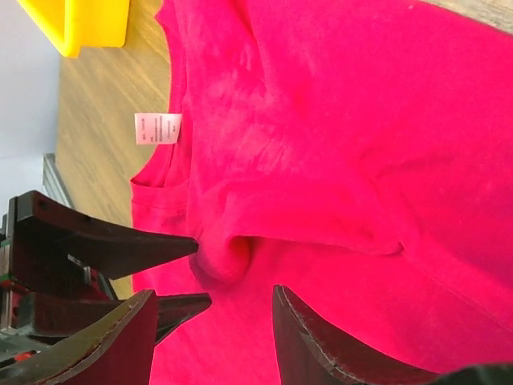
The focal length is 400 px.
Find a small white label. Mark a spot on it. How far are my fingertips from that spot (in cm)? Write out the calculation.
Where the fingertips would meet: at (213, 294), depth ≈ 14.9 cm
Small white label: at (157, 129), depth ≈ 32.0 cm
Ahead = object depth - fingertip depth = 32.0 - 14.9 = 17.1 cm
Right of the fingertips ≈ -5.1 cm
Down from the fingertips ≈ -11.1 cm
Distance = √(ahead² + right² + down²) = √(17.1² + (-5.1)² + (-11.1)²) = 21.0 cm
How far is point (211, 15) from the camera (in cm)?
24.3
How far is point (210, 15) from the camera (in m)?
0.244
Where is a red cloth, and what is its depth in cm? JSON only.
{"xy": [355, 165], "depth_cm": 19.6}
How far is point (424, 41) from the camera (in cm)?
16.0
